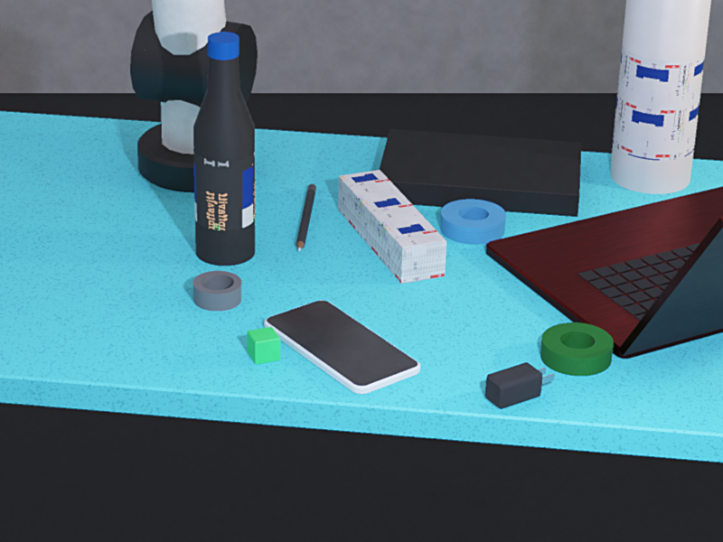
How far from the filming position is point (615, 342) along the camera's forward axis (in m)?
1.763

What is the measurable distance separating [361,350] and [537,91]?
3.097 metres

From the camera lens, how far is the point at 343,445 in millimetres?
3338

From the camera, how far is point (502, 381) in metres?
1.670

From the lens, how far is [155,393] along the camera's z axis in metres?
1.699

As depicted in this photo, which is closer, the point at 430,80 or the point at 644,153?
the point at 644,153

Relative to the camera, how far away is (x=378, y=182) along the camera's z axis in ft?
6.521

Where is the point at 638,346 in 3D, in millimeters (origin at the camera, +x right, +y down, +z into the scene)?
(253, 69, 1748)

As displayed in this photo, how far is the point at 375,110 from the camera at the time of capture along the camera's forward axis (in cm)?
464.7

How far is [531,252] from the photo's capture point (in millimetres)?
1920

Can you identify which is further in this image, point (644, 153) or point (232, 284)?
point (644, 153)

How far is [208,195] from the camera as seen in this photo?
1870 millimetres

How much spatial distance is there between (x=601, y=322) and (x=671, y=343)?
2.69 inches

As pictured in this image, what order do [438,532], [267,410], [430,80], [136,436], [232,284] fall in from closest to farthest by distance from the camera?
[267,410], [232,284], [438,532], [136,436], [430,80]

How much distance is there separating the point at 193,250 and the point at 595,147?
266.6 centimetres

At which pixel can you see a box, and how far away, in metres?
(484,171), 2.054 metres

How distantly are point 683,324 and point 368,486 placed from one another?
5.056 feet

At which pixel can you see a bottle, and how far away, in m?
(224, 162), 1.850 m

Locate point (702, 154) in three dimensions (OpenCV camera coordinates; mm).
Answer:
(798, -274, 4467)
